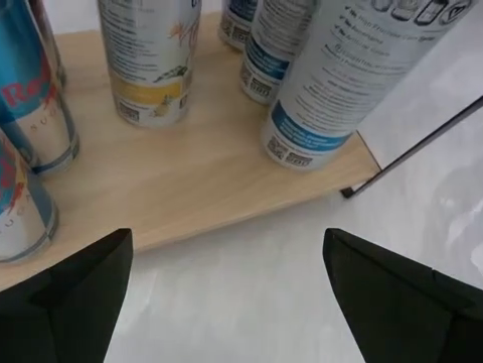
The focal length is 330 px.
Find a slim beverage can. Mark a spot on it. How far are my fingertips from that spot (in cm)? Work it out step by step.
Where the fingertips would meet: pixel (225, 242), depth ≈ 11.0 cm
Slim beverage can: pixel (150, 26), depth ≈ 16.3 cm
Ahead = object depth - fingertip depth = 16.3 - 11.0 = 5.3 cm
Right of the fingertips ≈ -3.3 cm
Down from the fingertips ≈ -9.8 cm
Total distance = sqrt(ahead^2 + right^2 + down^2) = sqrt(5.3^2 + (-3.3)^2 + (-9.8)^2) = 11.6 cm
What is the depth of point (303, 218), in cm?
27.8
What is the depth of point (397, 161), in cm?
23.0
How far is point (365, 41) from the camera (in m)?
0.14
